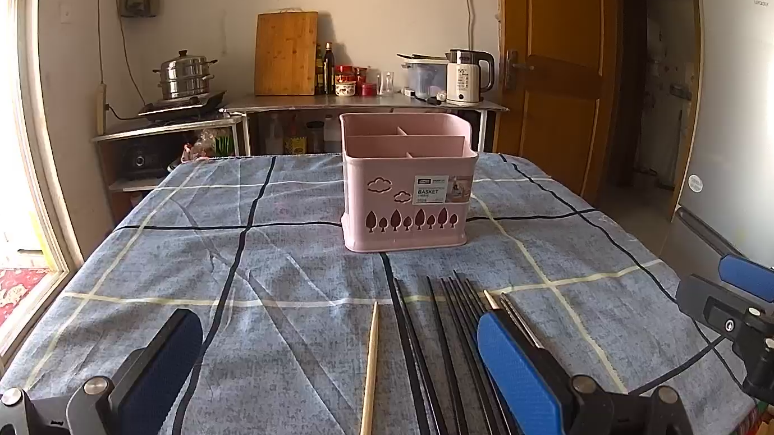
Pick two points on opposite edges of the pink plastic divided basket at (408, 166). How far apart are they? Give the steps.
Actual size ≈ 14.2 cm
Opposite edges: (344, 183), (472, 181)
Apparent size = √((472 - 344)² + (183 - 181)²) = 128 px
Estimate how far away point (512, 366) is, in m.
0.082
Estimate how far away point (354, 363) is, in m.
0.244
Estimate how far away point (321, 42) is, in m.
1.605
